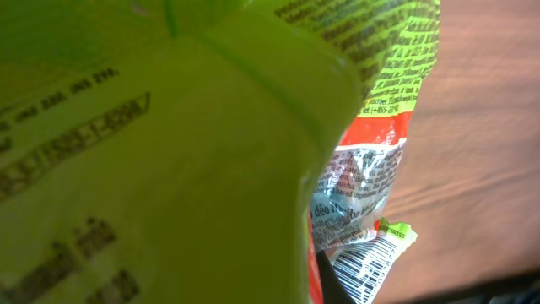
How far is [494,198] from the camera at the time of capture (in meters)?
0.333

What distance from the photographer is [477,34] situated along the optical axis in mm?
224

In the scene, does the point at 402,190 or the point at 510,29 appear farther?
the point at 402,190

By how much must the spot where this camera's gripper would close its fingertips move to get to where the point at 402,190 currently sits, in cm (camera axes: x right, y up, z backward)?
(14.0, -0.7, -19.4)

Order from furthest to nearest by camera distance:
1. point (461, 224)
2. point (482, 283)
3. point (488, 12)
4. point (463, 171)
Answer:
point (482, 283) → point (461, 224) → point (463, 171) → point (488, 12)

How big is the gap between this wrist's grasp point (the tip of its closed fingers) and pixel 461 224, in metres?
0.350

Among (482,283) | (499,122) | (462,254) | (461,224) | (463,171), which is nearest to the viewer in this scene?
(499,122)

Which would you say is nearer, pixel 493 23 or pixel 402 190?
pixel 493 23

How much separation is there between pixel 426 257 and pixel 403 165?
170mm

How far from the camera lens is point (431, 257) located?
362 mm

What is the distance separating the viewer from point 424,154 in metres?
0.273

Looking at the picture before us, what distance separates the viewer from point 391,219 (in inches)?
12.17

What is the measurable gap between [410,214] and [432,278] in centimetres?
14.8

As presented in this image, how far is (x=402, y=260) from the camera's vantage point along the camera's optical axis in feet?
1.149

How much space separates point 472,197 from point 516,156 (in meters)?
0.063

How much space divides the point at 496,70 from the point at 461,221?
7.49 inches

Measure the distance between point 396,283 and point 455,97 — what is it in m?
0.261

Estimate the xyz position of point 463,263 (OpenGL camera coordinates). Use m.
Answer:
(0.274, -0.158, -0.387)

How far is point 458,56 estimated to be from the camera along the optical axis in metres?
0.230

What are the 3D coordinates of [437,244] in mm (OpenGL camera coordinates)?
(215, -119, -351)

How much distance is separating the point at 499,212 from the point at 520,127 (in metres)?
0.125

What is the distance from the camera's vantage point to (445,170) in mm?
291

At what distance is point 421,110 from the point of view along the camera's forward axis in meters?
0.247

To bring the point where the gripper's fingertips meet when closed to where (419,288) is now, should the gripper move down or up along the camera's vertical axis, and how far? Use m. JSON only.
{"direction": "down", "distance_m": 0.163}

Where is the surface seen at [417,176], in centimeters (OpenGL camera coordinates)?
(15.3, -2.6, -28.6)
